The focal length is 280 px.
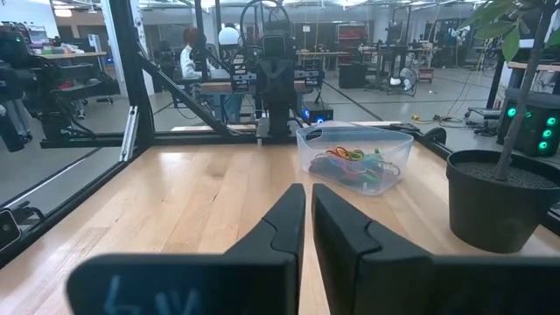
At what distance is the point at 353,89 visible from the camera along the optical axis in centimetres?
461.9

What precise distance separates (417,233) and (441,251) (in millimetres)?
41

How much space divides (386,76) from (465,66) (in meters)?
1.258

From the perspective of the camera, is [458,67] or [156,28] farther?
[458,67]

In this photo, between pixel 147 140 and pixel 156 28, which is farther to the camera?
pixel 156 28

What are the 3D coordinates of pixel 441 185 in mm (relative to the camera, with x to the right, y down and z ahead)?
(297, 54, 513)

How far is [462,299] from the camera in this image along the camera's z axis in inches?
1.38

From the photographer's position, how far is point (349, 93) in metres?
4.476

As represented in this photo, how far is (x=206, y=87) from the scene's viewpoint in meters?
1.926

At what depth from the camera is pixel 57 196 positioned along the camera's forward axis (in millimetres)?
529

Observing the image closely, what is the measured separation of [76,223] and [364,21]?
4629 millimetres

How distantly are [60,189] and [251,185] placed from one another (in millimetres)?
390

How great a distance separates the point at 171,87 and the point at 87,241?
0.430 meters

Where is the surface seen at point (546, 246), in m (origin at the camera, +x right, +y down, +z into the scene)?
(0.338, 0.114, 0.355)

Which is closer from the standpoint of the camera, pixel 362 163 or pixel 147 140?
pixel 362 163

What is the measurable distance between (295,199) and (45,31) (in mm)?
5067

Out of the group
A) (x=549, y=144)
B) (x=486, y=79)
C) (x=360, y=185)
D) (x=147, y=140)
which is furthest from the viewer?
(x=486, y=79)

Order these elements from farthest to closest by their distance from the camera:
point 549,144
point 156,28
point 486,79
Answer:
1. point 486,79
2. point 156,28
3. point 549,144

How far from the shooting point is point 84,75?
79.1cm

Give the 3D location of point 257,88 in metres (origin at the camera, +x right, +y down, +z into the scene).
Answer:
(-0.043, -0.138, 0.580)

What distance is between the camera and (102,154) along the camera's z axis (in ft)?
2.534

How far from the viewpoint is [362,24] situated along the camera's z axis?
4.232 meters

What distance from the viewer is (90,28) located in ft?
13.348
